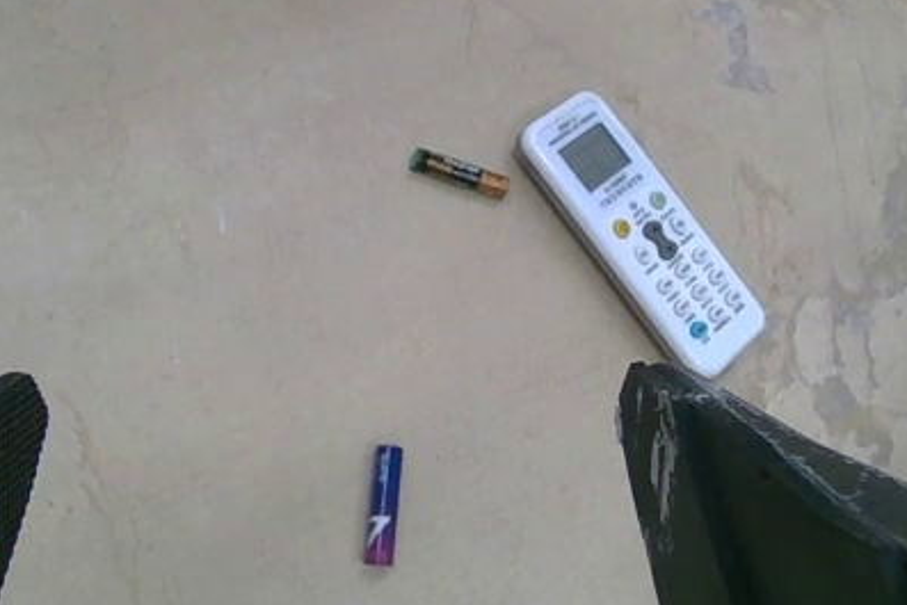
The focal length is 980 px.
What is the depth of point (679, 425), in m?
0.12
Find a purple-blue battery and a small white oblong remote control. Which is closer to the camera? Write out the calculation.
Purple-blue battery: at (384, 501), depth ≈ 35.9 cm
Small white oblong remote control: at (613, 197), depth ≈ 42.1 cm
Compare the depths: 35.9 < 42.1
Closer: purple-blue battery
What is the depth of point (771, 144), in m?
0.49
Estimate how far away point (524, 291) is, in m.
0.42
